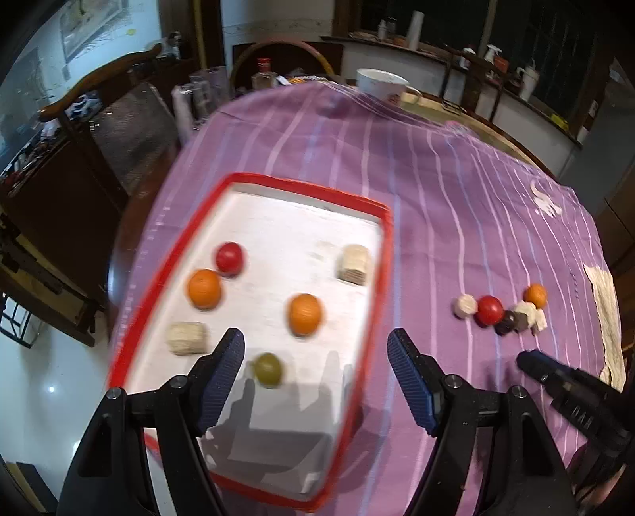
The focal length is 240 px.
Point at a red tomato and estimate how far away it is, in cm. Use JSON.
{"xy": [230, 260], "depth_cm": 21.7}
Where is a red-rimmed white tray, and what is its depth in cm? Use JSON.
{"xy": [276, 445], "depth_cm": 15.6}
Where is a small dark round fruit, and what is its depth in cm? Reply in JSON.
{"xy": [268, 366], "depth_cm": 17.1}
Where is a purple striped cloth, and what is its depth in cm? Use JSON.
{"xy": [470, 228], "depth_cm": 28.2}
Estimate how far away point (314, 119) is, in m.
0.368
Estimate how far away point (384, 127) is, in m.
0.407
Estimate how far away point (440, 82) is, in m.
1.038
